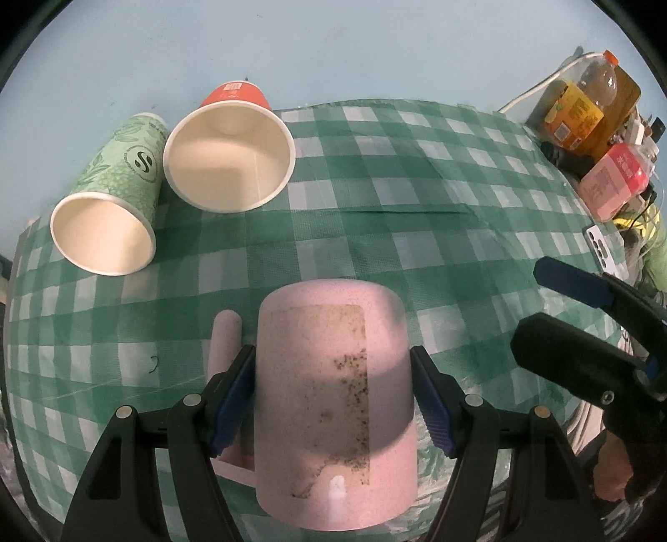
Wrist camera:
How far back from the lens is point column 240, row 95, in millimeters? 129 mm
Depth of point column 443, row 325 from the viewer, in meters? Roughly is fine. 0.16 m
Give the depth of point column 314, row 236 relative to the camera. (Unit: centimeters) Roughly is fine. 18 cm
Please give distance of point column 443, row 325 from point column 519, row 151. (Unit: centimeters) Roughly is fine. 31 cm
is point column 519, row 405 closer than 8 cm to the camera no
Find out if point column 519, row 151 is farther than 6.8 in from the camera yes
